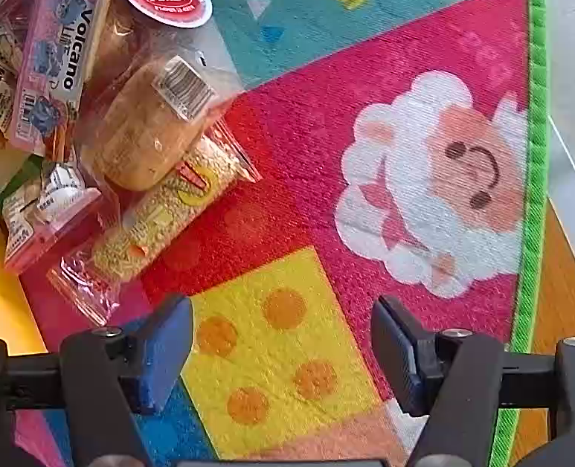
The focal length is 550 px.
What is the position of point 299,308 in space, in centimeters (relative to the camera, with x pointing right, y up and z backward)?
(0.7, -4.1, -30.7)

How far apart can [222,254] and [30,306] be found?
0.424 ft

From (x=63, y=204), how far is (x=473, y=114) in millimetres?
233

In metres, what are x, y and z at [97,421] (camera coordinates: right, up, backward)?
(-0.025, -0.025, -0.069)

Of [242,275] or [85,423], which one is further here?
[242,275]

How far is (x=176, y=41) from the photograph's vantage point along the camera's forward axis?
1.023ft

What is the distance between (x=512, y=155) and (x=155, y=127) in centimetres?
19.6

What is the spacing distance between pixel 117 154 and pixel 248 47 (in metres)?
0.10

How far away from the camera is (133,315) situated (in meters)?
0.32

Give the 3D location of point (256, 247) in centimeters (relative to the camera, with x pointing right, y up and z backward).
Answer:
(-1.7, -0.8, -31.2)

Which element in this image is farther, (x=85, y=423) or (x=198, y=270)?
(x=198, y=270)

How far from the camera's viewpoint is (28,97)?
0.29m

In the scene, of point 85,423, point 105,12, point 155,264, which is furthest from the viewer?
point 155,264

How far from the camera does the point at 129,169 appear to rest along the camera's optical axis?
278 millimetres

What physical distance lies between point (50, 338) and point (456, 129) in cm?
27.2

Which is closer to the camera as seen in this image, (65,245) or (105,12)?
(105,12)

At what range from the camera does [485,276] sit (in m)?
0.30

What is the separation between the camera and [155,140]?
272 millimetres

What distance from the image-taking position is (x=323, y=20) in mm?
317

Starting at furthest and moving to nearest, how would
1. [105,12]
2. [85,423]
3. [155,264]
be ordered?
[155,264] → [105,12] → [85,423]

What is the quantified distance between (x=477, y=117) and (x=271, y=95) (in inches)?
4.72

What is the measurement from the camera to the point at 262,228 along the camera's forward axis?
31.3 cm

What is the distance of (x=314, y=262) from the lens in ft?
1.01
